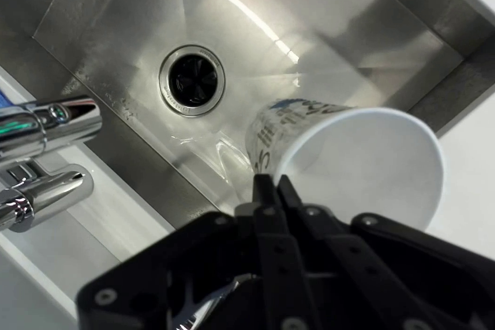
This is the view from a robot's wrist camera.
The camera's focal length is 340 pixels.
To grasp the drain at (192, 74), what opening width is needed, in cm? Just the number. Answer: 11.3
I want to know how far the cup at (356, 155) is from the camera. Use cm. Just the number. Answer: 20.7
